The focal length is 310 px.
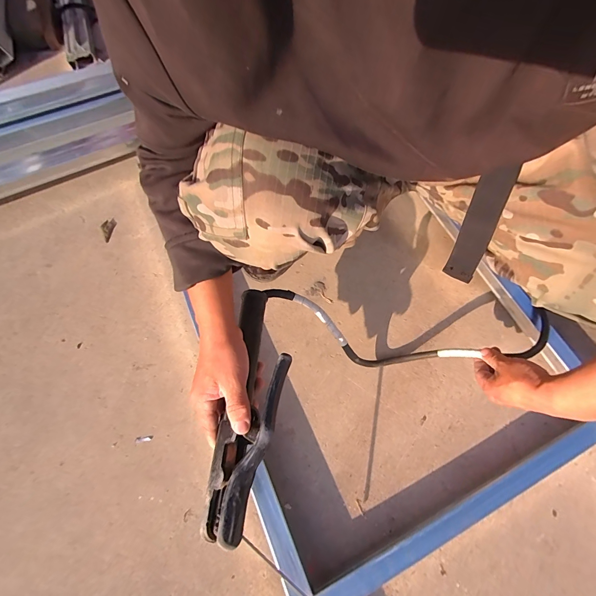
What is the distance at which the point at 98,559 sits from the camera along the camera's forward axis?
41.7cm

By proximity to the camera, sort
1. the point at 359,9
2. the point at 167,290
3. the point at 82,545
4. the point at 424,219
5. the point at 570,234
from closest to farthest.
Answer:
the point at 359,9 < the point at 570,234 < the point at 82,545 < the point at 167,290 < the point at 424,219

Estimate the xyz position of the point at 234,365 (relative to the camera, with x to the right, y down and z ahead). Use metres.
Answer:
(-0.069, 0.074, 0.341)

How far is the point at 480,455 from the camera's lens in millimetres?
496

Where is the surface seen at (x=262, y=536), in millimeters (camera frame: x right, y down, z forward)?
(-50, 339, 442)

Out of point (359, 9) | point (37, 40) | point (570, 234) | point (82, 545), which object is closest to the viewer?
point (359, 9)

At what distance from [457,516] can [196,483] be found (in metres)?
0.372

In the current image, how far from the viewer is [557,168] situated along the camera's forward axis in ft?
0.948

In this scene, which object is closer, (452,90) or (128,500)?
(452,90)

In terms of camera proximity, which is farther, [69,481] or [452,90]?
[69,481]

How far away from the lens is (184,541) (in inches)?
16.99

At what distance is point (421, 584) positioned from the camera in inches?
16.66

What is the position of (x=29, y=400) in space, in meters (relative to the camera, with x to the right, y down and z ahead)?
(-0.434, 0.166, 0.502)

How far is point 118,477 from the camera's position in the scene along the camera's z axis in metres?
0.461

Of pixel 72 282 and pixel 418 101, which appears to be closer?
pixel 418 101

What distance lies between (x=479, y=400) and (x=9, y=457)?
752mm

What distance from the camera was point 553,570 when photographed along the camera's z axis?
0.434 m

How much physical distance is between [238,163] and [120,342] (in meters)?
0.455

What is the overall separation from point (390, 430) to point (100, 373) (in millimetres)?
491

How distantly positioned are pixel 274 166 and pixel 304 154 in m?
0.028

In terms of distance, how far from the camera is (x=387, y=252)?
64.5 centimetres

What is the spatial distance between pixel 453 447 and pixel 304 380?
0.259 metres

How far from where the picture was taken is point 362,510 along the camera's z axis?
45.6 cm
